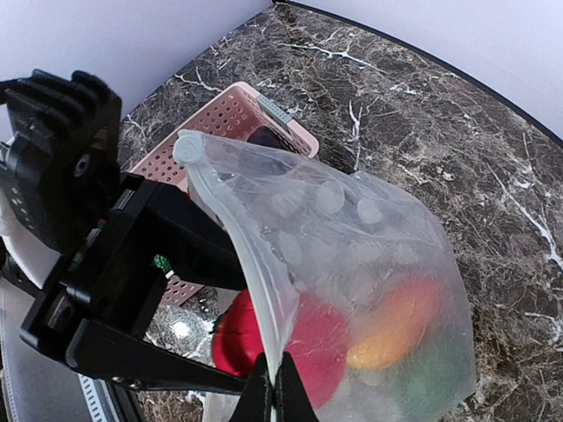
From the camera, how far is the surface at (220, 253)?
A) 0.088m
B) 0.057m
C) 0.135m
C)
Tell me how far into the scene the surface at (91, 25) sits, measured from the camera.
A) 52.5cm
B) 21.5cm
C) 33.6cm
A)
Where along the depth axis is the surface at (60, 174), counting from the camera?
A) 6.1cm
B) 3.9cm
A)
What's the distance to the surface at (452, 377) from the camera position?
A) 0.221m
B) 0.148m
A)
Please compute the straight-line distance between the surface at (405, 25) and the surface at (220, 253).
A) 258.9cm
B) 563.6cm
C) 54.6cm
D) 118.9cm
C)
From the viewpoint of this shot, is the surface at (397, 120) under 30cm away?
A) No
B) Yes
A)
